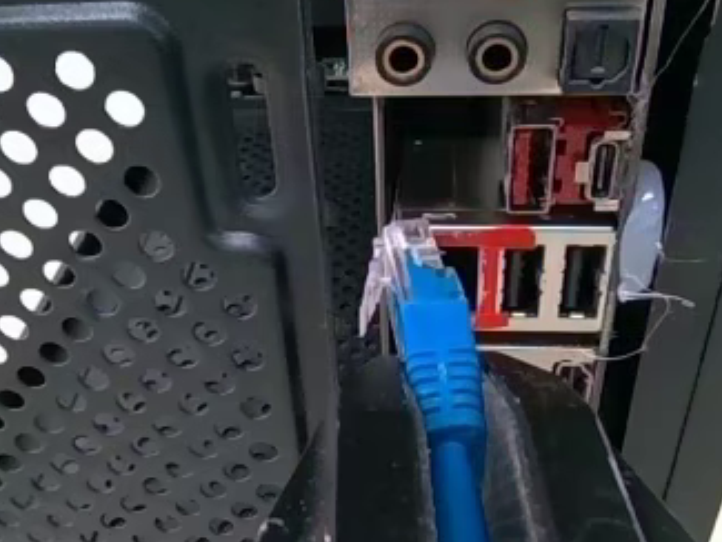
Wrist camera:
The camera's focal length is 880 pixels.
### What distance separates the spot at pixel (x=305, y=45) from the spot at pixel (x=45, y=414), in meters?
0.081 m

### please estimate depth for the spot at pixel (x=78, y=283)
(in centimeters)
13.3 cm

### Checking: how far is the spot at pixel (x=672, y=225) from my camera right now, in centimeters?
12.5 cm

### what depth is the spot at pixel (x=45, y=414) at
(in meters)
0.150 m

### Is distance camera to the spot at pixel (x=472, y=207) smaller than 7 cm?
no

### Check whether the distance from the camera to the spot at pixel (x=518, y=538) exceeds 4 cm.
yes

